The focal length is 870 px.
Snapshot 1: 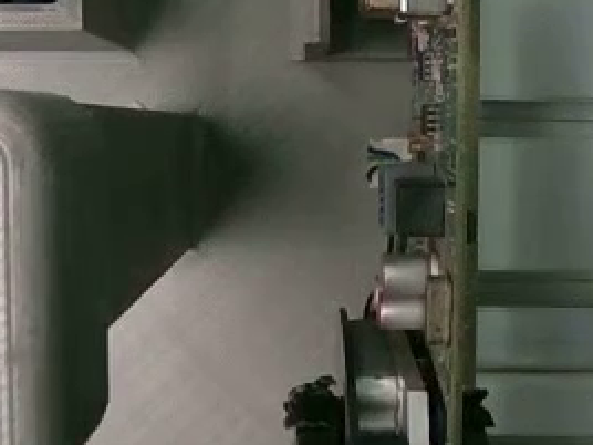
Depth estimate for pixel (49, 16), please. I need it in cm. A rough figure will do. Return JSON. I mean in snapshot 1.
{"answer_cm": 16}

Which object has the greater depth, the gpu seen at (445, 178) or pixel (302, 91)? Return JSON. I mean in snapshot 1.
{"answer": "pixel (302, 91)"}

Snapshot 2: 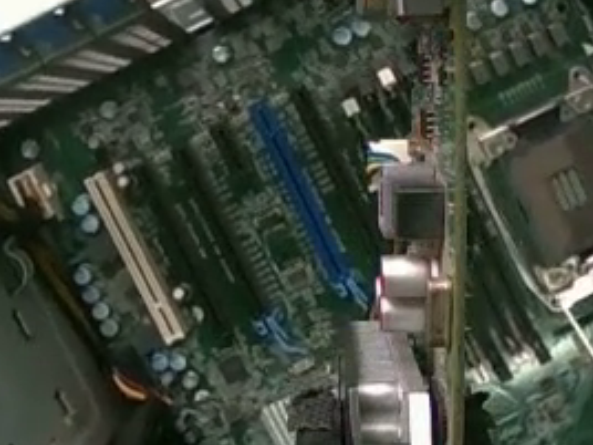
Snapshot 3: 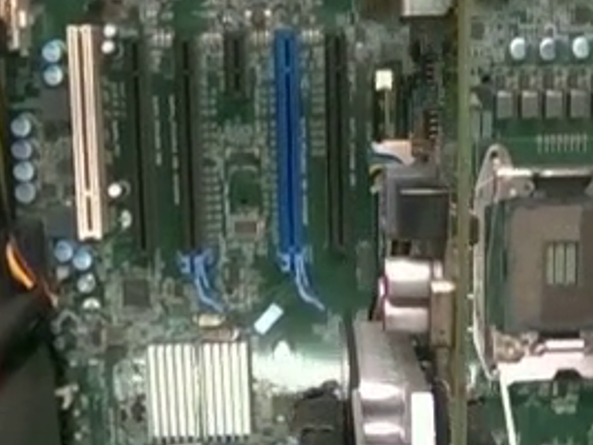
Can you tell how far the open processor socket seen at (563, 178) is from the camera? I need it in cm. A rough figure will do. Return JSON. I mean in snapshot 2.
{"answer_cm": 41}

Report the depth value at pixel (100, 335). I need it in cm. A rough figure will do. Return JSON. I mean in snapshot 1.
{"answer_cm": 7}

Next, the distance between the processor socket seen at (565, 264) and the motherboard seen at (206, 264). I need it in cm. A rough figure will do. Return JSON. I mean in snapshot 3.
{"answer_cm": 15}

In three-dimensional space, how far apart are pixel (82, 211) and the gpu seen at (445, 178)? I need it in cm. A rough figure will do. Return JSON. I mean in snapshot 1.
{"answer_cm": 7}

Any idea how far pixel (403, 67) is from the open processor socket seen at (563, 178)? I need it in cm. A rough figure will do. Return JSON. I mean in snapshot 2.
{"answer_cm": 9}

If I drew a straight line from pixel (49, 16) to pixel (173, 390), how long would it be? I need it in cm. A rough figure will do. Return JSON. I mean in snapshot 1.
{"answer_cm": 9}

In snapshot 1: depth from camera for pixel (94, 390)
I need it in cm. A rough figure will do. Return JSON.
{"answer_cm": 7}

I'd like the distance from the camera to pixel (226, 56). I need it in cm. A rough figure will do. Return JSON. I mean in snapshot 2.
{"answer_cm": 41}

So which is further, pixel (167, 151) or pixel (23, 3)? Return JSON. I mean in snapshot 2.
{"answer": "pixel (167, 151)"}

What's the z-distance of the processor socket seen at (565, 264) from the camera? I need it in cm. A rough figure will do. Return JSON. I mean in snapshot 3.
{"answer_cm": 37}

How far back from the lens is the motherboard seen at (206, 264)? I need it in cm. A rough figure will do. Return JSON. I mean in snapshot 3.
{"answer_cm": 37}

